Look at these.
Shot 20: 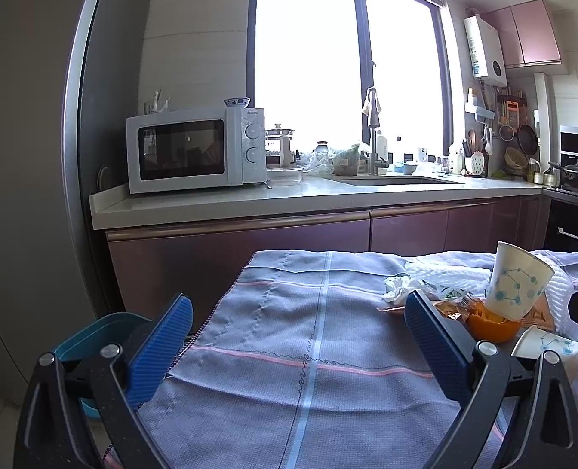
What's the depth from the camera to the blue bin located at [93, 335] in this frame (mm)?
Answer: 351 millimeters.
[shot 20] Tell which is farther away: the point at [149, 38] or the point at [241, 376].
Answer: The point at [149, 38].
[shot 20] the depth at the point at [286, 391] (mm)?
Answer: 202 millimeters.
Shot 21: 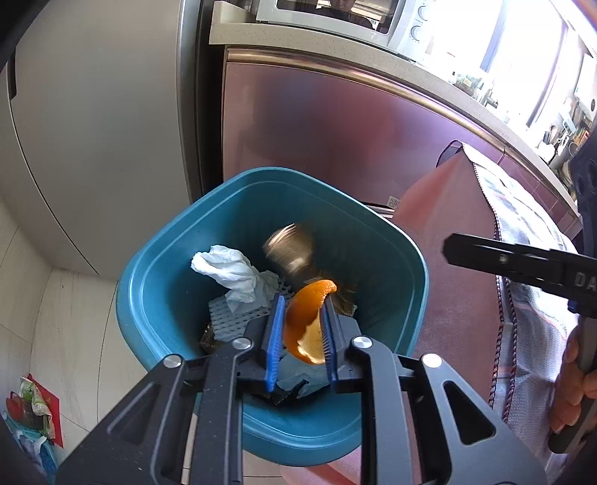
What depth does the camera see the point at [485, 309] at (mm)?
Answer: 118 millimeters.
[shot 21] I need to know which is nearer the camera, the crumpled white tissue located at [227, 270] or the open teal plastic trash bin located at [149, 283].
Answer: The open teal plastic trash bin.
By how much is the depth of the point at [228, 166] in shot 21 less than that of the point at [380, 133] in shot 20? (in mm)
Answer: 794 millimeters.
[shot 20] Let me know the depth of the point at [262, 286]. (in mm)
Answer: 374 millimeters.
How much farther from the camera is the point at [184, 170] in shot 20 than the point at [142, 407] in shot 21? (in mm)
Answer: 740 millimeters.
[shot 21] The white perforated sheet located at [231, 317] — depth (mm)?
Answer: 221 millimeters.
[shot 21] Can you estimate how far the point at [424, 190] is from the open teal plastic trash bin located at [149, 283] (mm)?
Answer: 414 millimeters.
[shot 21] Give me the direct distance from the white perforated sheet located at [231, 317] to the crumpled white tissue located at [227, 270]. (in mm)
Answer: 58 millimeters.
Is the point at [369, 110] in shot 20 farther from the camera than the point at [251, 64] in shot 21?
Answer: Yep.
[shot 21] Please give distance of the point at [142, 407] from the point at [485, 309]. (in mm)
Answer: 195 millimeters.
